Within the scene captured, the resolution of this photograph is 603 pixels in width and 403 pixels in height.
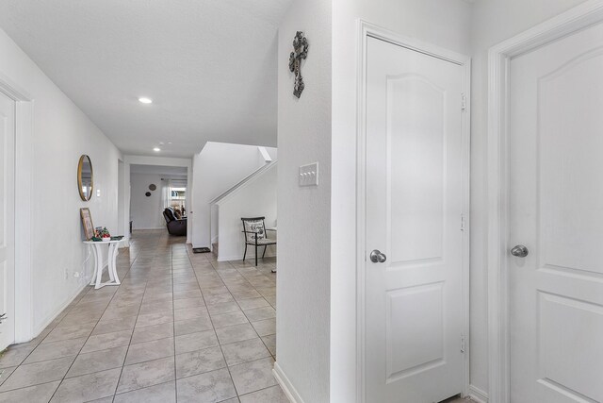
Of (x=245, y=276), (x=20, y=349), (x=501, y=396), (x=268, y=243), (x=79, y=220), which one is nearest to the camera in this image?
(x=501, y=396)

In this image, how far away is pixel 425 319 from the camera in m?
1.59

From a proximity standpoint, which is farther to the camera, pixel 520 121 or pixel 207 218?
pixel 207 218

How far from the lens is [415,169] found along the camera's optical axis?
5.09ft

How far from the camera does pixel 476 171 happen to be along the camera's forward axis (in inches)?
67.4

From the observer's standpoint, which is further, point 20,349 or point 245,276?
point 245,276

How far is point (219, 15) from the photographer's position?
72.8 inches

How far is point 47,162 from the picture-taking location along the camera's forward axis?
2.79 meters

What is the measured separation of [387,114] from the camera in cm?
147

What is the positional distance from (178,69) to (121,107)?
61.9 inches

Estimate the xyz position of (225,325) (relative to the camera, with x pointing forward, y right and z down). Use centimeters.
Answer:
(274, -72, 116)

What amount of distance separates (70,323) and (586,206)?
156 inches

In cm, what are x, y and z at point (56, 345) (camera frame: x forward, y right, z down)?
(233, -197, 116)

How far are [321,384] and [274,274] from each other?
11.1ft

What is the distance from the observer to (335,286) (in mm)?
1330

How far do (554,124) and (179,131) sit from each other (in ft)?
16.2

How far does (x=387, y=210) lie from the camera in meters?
1.46

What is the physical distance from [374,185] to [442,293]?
0.78 metres

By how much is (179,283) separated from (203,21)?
3.41 m

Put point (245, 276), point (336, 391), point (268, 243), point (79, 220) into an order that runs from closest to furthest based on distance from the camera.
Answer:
point (336, 391) < point (79, 220) < point (245, 276) < point (268, 243)

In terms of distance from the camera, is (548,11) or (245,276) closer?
(548,11)

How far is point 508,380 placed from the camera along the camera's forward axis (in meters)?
1.58

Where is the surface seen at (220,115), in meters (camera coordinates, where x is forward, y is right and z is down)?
(4.07, -1.14, -1.20)
